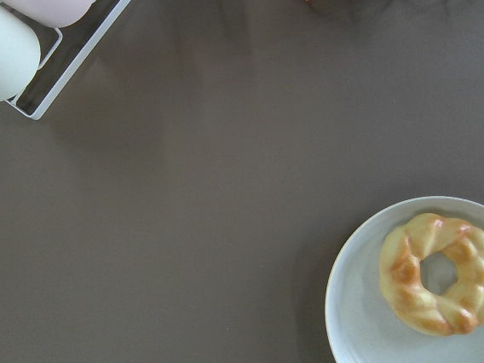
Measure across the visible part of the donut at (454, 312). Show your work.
Physical size ≈ 10.3 cm
Opposite edges: (431, 213), (431, 335)
Size in the image = 335 − 213 = 122 px
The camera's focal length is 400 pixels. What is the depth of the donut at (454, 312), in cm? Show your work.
Distance from the camera = focal length × physical size / size in the image = 400 × 10.3 / 122 = 33.8 cm
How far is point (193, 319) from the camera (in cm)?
36.7
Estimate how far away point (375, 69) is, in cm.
38.6
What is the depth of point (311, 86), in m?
0.387
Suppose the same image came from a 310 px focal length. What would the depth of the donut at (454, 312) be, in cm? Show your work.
Distance from the camera = focal length × physical size / size in the image = 310 × 10.3 / 122 = 26.2 cm
